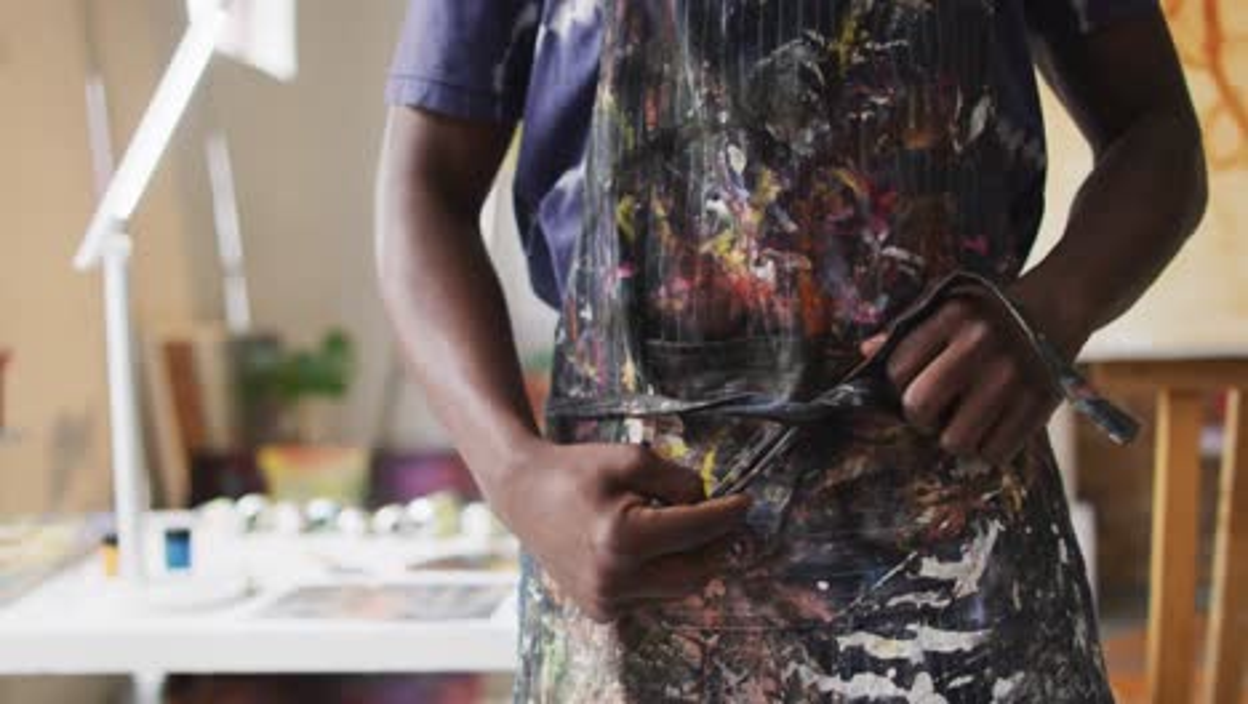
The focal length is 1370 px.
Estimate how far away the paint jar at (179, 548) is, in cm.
147.9
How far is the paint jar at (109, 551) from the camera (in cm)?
153.8
